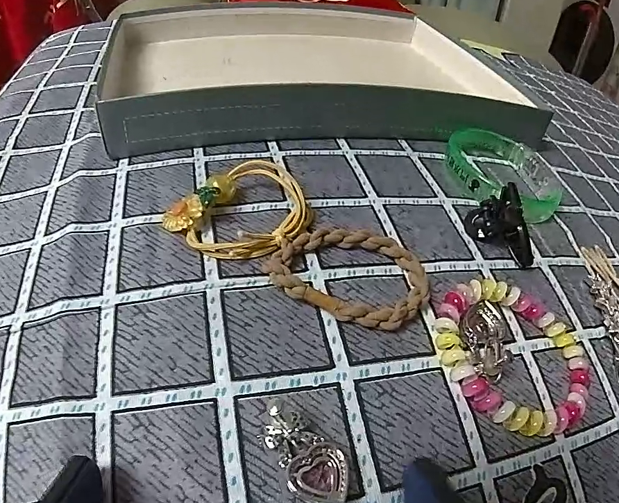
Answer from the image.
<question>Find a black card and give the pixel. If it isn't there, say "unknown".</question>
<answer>unknown</answer>
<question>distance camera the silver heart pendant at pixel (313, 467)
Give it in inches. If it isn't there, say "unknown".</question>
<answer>4.3 inches</answer>
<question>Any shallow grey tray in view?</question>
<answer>yes</answer>
